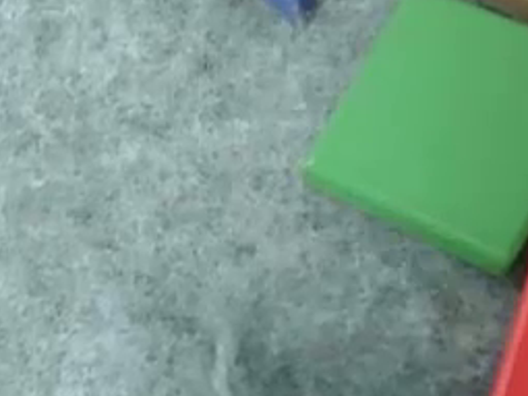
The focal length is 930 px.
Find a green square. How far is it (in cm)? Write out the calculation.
Location: (464, 119)
Opposite edges: (411, 228), (512, 21)
Size in the image = sqrt((512 - 411)^2 + (228 - 21)^2) = 230 px
Actual size: about 3.5 cm
Distance = focal length * actual size / size in the image = 930 * 3.5 / 230 = 14.2 cm
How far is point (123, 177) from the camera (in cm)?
16.4
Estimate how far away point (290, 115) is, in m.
0.16
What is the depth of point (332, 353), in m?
0.15
